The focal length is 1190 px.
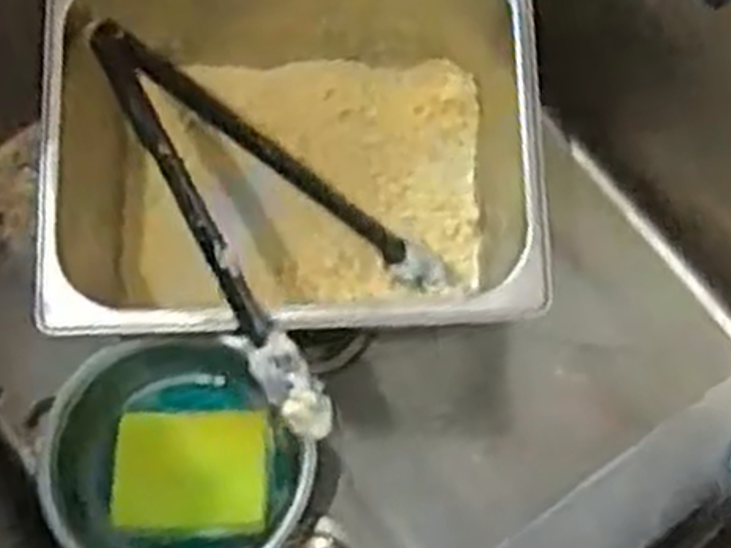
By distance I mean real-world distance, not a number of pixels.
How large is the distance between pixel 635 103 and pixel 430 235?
184 mm

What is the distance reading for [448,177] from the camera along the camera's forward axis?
0.932 m

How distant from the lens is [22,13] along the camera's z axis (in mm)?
870

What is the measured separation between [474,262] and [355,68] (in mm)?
184

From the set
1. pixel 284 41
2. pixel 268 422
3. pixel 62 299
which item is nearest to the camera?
pixel 62 299

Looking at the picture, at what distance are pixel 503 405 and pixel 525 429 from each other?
0.025 meters

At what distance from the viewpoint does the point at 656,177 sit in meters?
0.925

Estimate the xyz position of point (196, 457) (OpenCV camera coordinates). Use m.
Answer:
(-0.119, 0.129, 0.832)

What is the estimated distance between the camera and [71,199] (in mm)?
854

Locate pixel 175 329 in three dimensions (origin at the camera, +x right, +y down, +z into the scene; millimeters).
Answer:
(-122, 36, 763)

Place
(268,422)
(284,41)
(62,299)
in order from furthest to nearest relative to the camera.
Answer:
(284,41), (268,422), (62,299)

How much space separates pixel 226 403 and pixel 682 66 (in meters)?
0.415

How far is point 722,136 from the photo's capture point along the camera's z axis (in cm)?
89.0

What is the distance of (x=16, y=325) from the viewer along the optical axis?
3.007 ft

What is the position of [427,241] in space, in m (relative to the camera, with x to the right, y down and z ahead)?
(0.048, -0.025, 0.920)

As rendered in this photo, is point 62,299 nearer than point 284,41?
Yes

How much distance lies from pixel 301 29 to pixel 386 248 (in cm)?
17.8

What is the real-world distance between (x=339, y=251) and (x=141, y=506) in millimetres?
240

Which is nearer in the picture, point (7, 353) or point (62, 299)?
point (62, 299)

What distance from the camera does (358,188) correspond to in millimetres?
942

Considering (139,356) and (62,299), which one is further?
(139,356)

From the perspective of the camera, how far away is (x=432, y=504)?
36.77 inches

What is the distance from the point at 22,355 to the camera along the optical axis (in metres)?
0.904
